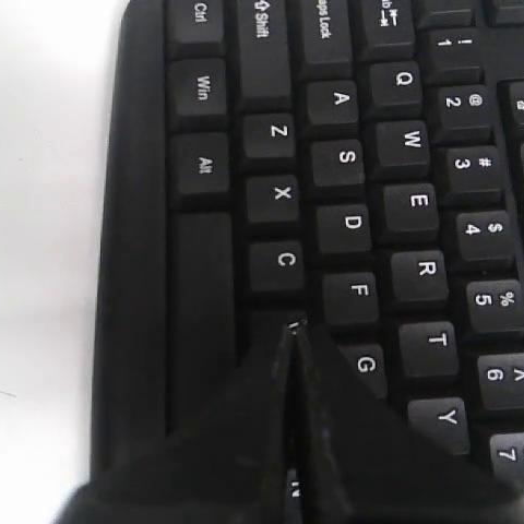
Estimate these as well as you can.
Determine if the end effector, advanced 9.9 cm along its pointing direction, would still be short of the keyboard at (372, 169). Return a boolean.
false
Does the keyboard at (372, 169) appear on the left or right relative to the tool tip?
right
Which direction, up or down in its own view, must the hand go to point right at the keyboard at (372, 169)?
I'd say up.
